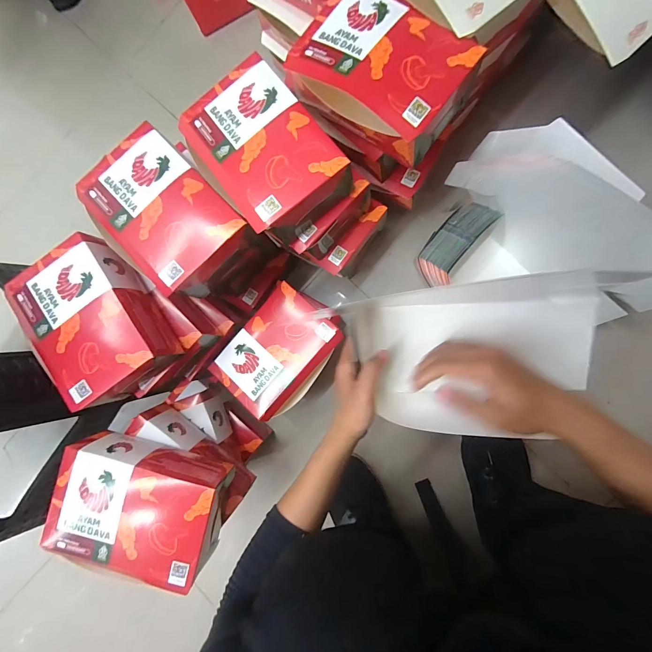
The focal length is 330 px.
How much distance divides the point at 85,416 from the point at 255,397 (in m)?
0.243

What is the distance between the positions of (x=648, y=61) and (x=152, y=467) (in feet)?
2.899

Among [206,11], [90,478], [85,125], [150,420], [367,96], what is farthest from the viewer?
[85,125]

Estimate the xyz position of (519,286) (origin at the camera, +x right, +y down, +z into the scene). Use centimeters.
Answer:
(20.0, -4.0, 34.2)

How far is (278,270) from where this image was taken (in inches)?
22.68

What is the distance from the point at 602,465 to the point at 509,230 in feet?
1.141

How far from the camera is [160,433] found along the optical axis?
1.375 feet

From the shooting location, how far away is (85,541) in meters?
0.354

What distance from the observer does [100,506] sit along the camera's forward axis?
0.352 metres

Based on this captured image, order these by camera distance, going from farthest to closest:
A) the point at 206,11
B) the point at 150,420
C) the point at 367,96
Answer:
the point at 206,11
the point at 150,420
the point at 367,96

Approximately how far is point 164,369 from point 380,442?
370 mm

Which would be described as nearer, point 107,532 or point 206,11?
point 107,532

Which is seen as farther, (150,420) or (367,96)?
(150,420)

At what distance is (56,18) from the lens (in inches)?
28.78

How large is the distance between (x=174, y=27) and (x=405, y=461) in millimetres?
969

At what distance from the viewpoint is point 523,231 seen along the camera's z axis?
494 mm

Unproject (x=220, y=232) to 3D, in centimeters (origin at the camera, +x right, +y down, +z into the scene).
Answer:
(-11.4, -10.1, 35.9)

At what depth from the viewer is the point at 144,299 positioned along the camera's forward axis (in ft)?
1.346

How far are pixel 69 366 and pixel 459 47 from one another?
531 mm

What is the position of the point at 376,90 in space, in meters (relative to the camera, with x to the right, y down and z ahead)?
(0.049, -0.229, 0.322)

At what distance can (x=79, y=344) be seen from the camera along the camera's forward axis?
372 millimetres

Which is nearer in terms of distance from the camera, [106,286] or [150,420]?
[106,286]

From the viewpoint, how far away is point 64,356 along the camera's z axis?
0.376 m
